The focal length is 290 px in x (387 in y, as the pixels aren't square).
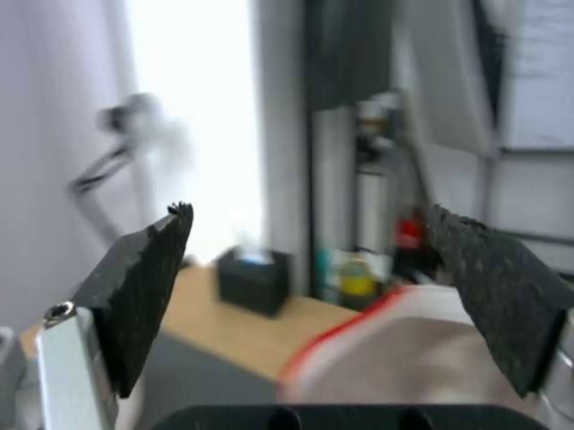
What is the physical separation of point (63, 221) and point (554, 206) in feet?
11.113

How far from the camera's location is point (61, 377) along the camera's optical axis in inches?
2.26

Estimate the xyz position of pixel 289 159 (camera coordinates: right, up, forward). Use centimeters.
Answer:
(0.0, 12.9, 89.6)

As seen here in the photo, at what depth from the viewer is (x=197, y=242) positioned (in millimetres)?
1057

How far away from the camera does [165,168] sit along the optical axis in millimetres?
1045

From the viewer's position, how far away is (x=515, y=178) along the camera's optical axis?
2.470m

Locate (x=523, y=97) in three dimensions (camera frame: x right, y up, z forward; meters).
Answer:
(1.820, 0.688, 2.217)

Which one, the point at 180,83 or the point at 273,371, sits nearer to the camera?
the point at 273,371

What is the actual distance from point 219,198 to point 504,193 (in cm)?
266.7

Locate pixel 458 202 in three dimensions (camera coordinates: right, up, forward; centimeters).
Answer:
(157.5, 8.8, 266.2)

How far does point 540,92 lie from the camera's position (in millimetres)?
2165

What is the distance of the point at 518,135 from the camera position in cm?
226.4

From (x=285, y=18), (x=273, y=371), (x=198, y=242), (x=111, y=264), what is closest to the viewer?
(x=111, y=264)

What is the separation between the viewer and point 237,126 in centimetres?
83.5

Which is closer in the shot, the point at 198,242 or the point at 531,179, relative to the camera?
the point at 198,242

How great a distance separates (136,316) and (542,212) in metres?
3.232

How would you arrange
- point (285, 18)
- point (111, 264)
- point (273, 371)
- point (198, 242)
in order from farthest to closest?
point (198, 242), point (285, 18), point (273, 371), point (111, 264)

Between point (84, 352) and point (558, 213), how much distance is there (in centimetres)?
328.2

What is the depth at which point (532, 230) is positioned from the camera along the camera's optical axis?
2.505 meters

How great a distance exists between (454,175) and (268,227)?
96.22 inches

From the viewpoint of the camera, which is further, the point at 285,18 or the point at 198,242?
the point at 198,242

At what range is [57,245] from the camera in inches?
45.44

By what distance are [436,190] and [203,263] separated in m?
2.406
